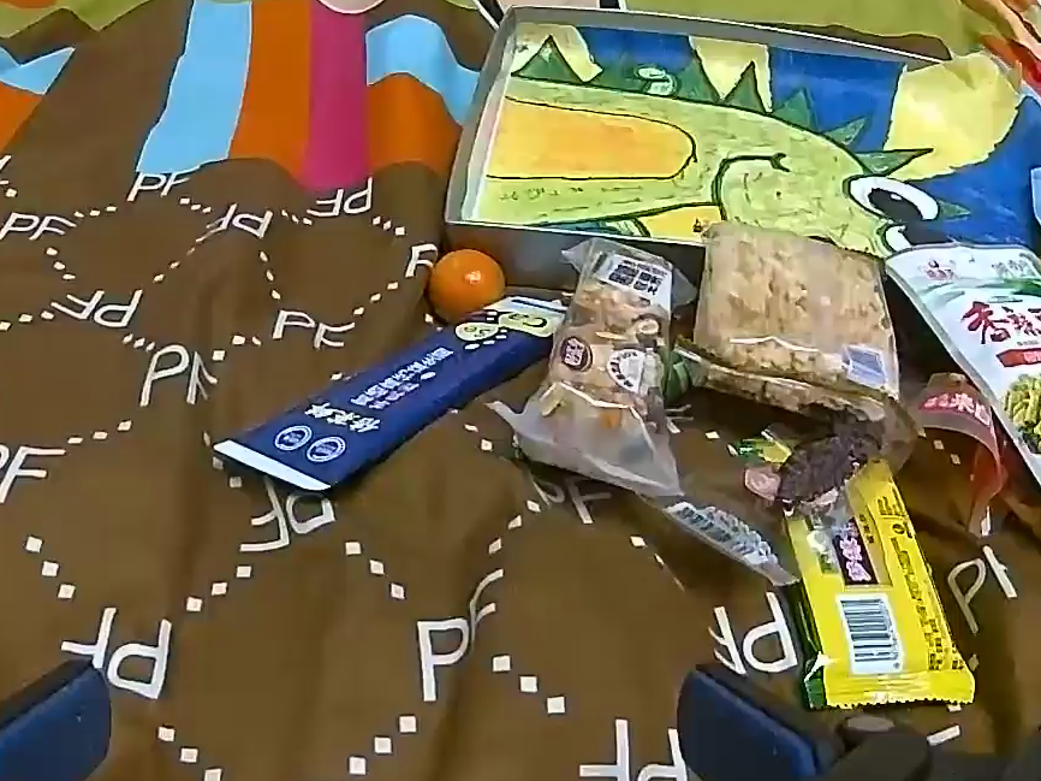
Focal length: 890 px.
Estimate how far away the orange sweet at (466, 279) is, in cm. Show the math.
Actual span ≈ 3.5 cm
Edge pixels: (429, 301), (497, 262)
Apparent span = √((497 - 429)² + (301 - 262)²) = 78 px
Depth = focal length · actual span / apparent span = 890 · 3.5 / 78 = 39.9 cm
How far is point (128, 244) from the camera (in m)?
0.38
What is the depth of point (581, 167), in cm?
46.8
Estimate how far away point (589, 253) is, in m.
0.35
